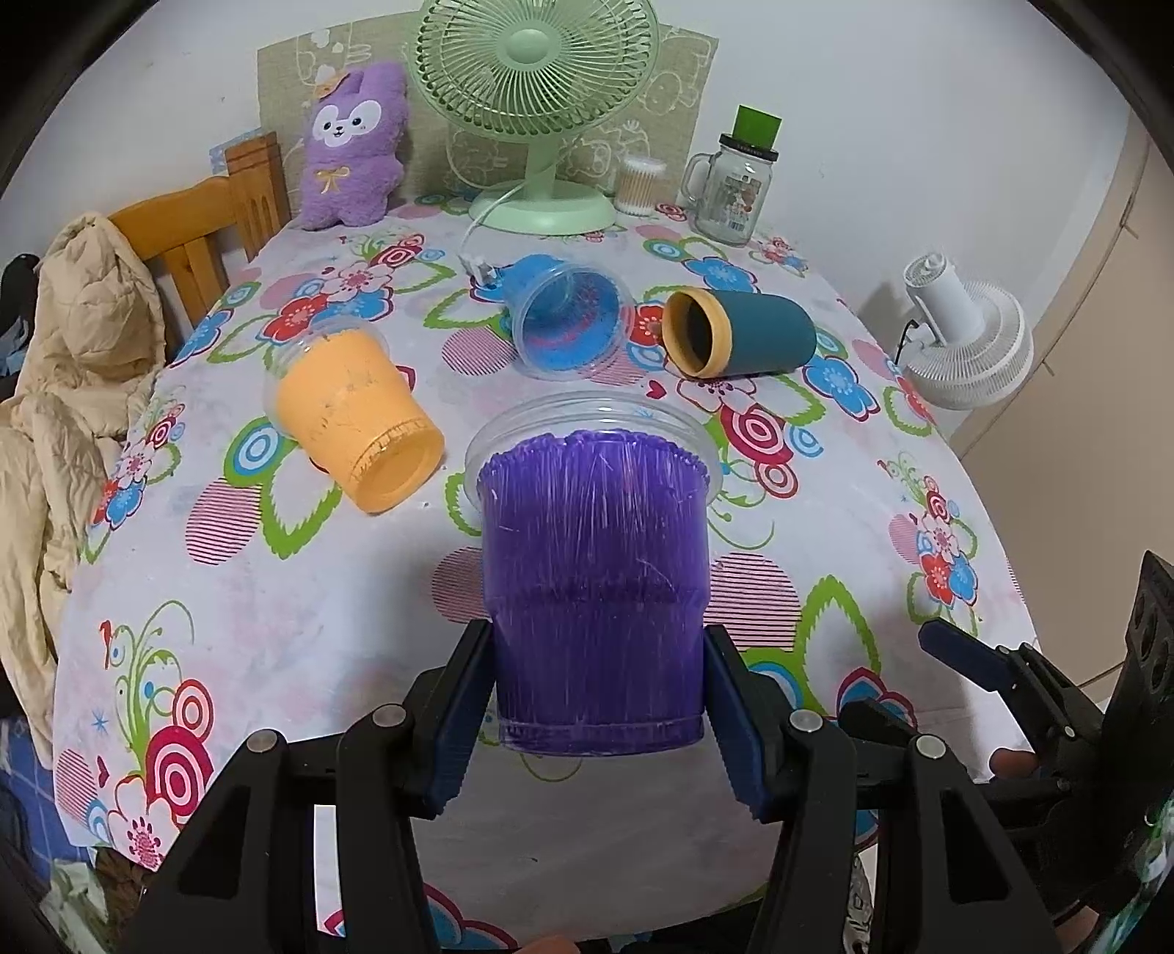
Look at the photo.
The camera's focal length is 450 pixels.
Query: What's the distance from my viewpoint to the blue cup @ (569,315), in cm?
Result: 30.8 cm
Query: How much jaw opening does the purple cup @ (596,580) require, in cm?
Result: 5.5 cm
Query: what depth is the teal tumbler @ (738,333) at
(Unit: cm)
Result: 26.4 cm
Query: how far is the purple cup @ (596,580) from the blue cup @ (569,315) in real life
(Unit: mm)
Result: 267 mm
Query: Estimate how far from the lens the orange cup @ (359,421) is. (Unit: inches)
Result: 6.9 in
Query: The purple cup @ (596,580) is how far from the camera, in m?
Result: 0.094 m
